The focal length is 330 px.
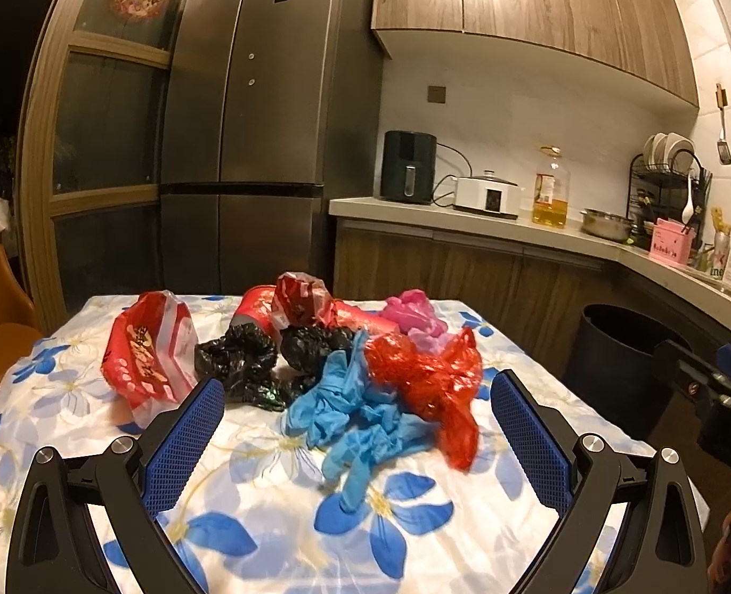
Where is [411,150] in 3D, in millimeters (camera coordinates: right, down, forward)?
(185, -583, 1196)

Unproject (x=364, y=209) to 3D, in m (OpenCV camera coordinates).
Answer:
(-0.002, -0.274, 0.988)

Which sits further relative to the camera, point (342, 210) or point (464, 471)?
point (342, 210)

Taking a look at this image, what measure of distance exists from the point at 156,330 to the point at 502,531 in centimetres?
35.8

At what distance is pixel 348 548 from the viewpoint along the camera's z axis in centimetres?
16.4

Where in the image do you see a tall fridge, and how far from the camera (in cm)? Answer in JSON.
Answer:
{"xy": [255, 135], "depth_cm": 87.7}

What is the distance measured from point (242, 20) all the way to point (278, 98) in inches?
15.39

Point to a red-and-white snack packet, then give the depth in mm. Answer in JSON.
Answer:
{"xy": [148, 353], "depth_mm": 256}

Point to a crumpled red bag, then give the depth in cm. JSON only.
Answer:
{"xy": [425, 380], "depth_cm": 26.5}

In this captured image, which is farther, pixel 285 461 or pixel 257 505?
pixel 285 461

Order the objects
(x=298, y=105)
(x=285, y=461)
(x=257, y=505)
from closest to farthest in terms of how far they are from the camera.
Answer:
1. (x=257, y=505)
2. (x=285, y=461)
3. (x=298, y=105)

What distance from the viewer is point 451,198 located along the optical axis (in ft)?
4.45

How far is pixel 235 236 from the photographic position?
1003mm

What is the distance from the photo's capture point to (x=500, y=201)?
108.9cm

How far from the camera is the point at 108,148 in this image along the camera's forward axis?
838mm

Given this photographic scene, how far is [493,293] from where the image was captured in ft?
3.20

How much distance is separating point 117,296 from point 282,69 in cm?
78.7

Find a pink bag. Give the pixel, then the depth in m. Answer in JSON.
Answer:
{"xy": [412, 313], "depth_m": 0.399}

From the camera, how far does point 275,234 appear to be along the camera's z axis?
38.01 inches

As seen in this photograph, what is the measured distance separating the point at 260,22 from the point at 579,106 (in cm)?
143.4

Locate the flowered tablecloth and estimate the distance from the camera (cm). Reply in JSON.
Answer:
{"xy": [266, 513], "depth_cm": 17.8}

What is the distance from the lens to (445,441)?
25.7 centimetres
